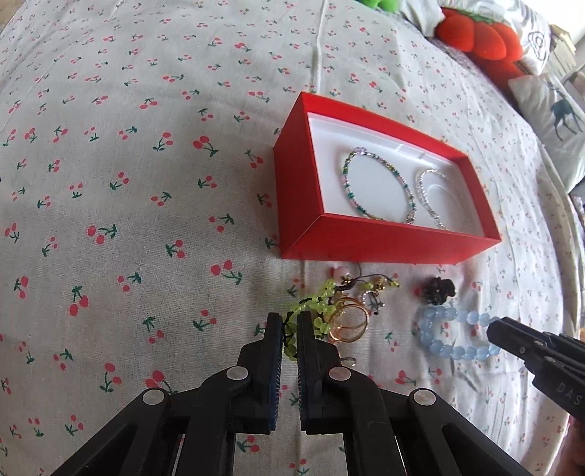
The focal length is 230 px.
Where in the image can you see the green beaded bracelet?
[318,298]

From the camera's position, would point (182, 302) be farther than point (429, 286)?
No

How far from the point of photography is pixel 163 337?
127mm

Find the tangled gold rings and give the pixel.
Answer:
(347,322)

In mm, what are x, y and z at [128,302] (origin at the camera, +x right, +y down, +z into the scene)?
(-90, 31, 126)

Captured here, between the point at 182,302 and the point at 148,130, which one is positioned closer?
the point at 182,302

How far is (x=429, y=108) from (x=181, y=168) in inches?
13.91

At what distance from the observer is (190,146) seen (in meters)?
0.17

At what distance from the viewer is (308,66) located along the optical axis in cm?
24.8

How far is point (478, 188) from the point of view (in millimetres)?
204

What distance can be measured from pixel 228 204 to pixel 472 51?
0.93m

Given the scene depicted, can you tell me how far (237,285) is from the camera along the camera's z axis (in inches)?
6.06

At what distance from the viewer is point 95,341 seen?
11.1cm

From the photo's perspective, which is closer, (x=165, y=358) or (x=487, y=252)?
(x=165, y=358)

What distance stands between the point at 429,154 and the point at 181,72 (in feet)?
0.77

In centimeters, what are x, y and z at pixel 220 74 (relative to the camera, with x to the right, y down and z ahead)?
(-6.7, -15.7, 20.4)

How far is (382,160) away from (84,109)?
0.801 feet

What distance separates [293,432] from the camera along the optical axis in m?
0.13

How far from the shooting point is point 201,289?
0.475 ft
